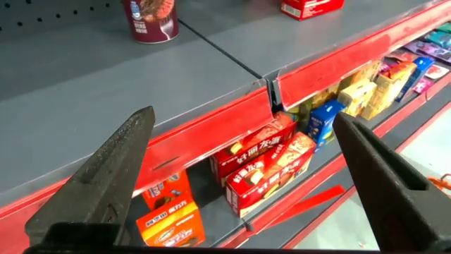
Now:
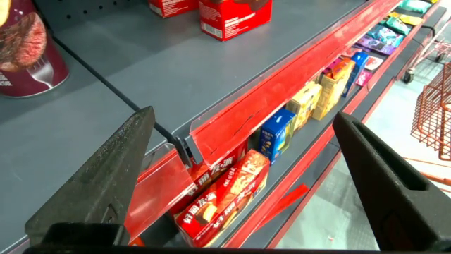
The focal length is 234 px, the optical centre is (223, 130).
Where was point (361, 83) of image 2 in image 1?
[419, 90]
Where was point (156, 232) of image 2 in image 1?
[203, 191]
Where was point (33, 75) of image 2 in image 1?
[161, 27]
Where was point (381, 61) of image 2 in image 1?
[446, 70]
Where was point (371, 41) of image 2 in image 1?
[438, 49]
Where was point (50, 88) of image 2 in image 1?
[168, 39]
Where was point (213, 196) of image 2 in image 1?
[261, 164]
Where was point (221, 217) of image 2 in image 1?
[266, 184]
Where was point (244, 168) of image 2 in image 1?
[291, 146]
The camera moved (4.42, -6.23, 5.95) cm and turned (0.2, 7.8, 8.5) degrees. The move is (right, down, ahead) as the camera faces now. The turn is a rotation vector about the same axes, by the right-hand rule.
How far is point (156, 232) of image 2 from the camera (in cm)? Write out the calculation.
Same point in image 1: (203, 191)
Lens distortion: small
Without the rotation = (203, 191) rotated by (-0.2, -7.8, -8.5) degrees = (180, 198)
Shift in y = 198 - 232 = -34 px
Pixels from centre = 198 - 130 = 68 px
Depth = (focal length * move down - pixels from centre * move ahead) / shift = (234 * (-6.23) - 68 * 5.95) / (-34) = (-1457.82 - 404.6) / (-34) = -1862.42 / (-34) = 54.8 cm
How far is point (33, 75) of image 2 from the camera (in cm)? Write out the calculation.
Same point in image 1: (161, 27)
Lens distortion: small
Without the rotation = (161, 27) rotated by (-0.2, -7.8, -8.5) degrees = (110, 36)
Shift in x = 110 - 33 = 77 px
Pixels from centre = 110 - 223 = -113 px
Depth = (focal length * move right - pixels from centre * move ahead) / shift = (234 * 4.42 - (-113) * 5.95) / 77 = (1034.28 - (-672.35)) / 77 = 1706.63 / 77 = 22.2 cm
